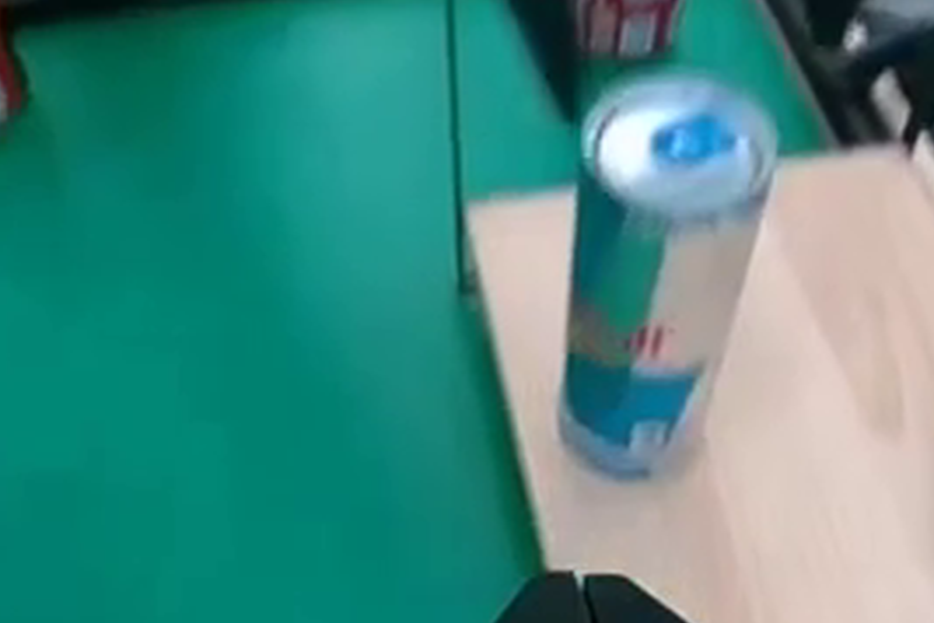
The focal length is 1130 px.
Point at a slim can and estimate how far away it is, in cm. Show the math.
Position in the image: (683, 148)
Opposite edges: (573, 266), (739, 286)
Size in the image = √((739 − 573)² + (286 − 266)²) = 167 px
Real size ≈ 4.9 cm
Distance from the camera = focal length × real size ÷ size in the image = 1130 × 4.9 ÷ 167 = 33.2 cm
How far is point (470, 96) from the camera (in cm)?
58.9
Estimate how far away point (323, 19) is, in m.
0.62
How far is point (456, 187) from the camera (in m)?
0.55
